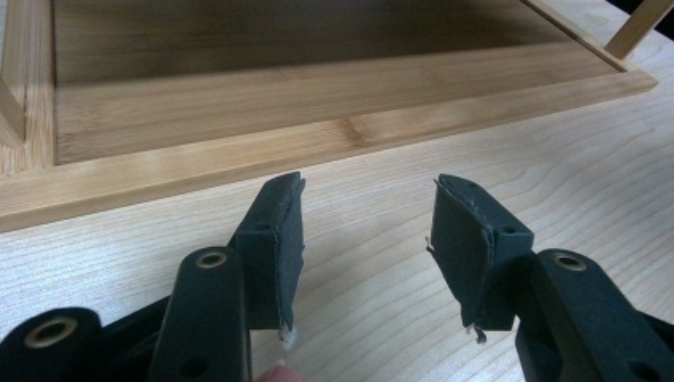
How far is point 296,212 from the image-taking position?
3.67 inches

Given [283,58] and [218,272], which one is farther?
[283,58]

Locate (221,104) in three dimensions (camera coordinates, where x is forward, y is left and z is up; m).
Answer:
(0.190, 0.064, 0.048)

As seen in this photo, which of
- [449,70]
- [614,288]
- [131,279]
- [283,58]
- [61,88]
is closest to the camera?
[614,288]

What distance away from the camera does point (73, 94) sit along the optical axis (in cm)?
17.2

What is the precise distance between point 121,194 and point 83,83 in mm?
81

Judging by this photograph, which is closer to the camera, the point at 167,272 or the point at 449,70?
the point at 167,272

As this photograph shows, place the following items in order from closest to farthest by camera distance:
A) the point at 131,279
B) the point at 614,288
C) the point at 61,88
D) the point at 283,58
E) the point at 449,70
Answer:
the point at 614,288 → the point at 131,279 → the point at 61,88 → the point at 283,58 → the point at 449,70

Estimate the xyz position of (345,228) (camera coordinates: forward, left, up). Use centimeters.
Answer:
(16.0, -0.4, -1.7)

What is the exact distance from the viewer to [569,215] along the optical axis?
0.193m

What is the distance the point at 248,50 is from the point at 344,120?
8.9 cm

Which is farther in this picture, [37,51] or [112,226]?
[37,51]

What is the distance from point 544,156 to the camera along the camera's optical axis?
223mm

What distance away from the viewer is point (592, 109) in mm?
275

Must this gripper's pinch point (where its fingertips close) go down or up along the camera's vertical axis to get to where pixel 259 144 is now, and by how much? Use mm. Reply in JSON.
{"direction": "up", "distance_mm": 31}

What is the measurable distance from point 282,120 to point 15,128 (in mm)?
114

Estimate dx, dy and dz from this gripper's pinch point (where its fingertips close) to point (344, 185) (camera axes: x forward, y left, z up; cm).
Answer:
(6.2, 0.6, 1.0)

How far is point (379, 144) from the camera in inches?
7.50

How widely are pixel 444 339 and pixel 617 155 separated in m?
0.205

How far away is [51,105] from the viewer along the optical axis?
16.0cm

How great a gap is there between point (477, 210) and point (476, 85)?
0.205m

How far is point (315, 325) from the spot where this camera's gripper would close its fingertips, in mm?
50

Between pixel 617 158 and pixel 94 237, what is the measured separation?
1.021ft

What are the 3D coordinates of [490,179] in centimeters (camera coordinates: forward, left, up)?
(20.0, -8.9, 0.7)

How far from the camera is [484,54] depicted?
286mm

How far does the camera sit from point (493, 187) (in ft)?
0.642

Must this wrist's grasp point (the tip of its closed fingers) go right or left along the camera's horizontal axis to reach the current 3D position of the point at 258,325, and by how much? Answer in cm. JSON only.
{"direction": "left", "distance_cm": 2.7}
